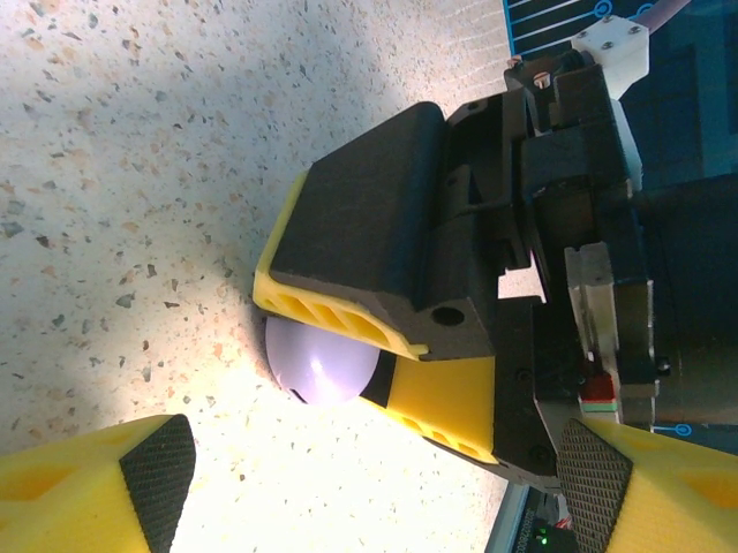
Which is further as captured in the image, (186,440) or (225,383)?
(225,383)

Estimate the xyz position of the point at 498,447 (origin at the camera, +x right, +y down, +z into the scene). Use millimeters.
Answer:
(39, 52, 135)

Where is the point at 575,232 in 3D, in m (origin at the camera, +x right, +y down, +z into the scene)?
(0.040, -0.009, 0.087)

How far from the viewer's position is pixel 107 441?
7.6 cm

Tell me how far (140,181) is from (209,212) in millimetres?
21

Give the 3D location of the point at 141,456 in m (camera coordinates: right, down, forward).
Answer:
(-0.039, 0.031, 0.076)

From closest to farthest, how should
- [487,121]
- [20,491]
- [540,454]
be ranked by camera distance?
[20,491]
[487,121]
[540,454]

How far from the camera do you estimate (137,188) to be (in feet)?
0.360

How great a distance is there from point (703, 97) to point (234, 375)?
0.560 m

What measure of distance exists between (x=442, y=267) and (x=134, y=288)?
74 millimetres

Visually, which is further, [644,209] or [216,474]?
[216,474]

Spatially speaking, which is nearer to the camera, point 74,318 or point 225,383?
point 74,318

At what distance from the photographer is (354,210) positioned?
0.098 metres

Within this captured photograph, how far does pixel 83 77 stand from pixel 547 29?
55.3 cm

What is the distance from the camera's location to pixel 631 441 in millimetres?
74

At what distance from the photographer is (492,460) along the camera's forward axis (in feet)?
0.455

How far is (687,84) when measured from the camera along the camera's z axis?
0.470 meters

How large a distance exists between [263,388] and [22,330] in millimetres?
67

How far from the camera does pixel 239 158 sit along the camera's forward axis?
0.139m

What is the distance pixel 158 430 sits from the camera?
0.268 ft

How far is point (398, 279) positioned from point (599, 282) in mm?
33

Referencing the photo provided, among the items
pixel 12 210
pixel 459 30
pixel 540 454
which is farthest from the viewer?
pixel 459 30

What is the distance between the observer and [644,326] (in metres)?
0.076
